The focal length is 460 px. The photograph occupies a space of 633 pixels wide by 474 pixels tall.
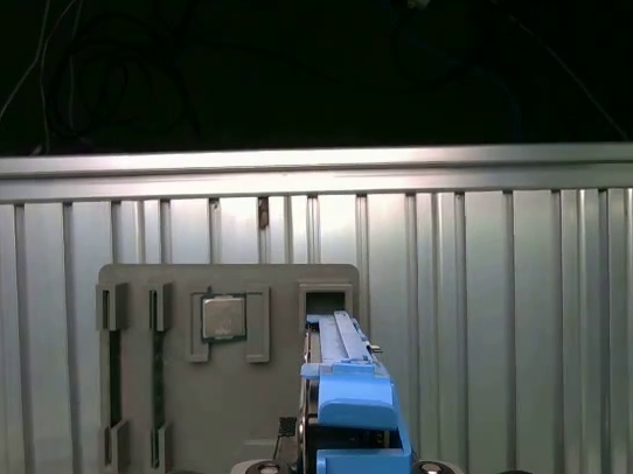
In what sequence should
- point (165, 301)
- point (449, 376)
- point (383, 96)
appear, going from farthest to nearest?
point (383, 96)
point (449, 376)
point (165, 301)

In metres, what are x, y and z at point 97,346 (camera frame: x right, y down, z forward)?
(-0.179, 0.090, 0.372)

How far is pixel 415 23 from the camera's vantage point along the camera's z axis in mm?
1147

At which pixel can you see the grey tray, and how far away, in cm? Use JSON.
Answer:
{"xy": [235, 417], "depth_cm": 36.3}

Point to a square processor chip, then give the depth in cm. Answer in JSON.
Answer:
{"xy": [223, 316], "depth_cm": 35.7}

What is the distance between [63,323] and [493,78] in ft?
3.617

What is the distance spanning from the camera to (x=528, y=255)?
0.378m

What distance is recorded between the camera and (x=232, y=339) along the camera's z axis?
364 mm

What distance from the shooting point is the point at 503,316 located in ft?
1.234

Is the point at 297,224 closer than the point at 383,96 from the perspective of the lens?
Yes

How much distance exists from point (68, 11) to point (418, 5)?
2.835 ft

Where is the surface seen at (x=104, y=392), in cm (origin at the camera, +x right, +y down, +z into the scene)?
(-16.6, 12.2, 35.3)

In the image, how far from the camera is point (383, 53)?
1.143 m

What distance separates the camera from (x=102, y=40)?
115.2 cm

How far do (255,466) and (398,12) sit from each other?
1.221 metres

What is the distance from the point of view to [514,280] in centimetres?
37.8

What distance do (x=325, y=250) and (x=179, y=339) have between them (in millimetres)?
137

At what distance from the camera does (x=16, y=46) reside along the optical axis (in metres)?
1.163

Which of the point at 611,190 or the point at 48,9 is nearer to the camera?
the point at 611,190
